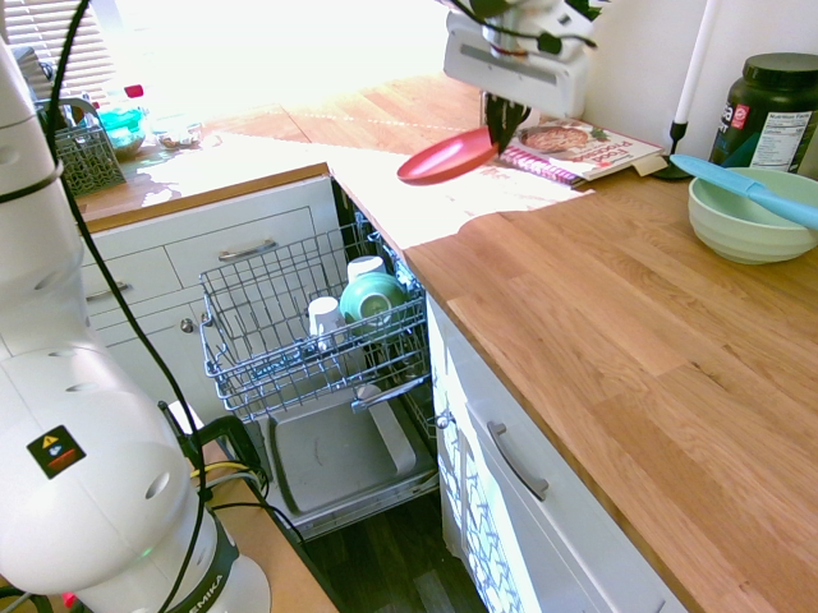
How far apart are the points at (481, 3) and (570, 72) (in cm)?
15.5
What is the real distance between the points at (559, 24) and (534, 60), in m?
0.045
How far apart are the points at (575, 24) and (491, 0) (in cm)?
14.7
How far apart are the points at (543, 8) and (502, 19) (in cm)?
4.6
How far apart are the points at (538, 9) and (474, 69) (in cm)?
12.6
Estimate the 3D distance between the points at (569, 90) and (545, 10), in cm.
9.2
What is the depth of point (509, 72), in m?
0.642
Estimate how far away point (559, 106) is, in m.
0.629
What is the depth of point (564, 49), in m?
0.566
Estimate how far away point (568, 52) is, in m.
0.566
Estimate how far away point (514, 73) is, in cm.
63.9
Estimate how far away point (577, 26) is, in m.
0.576
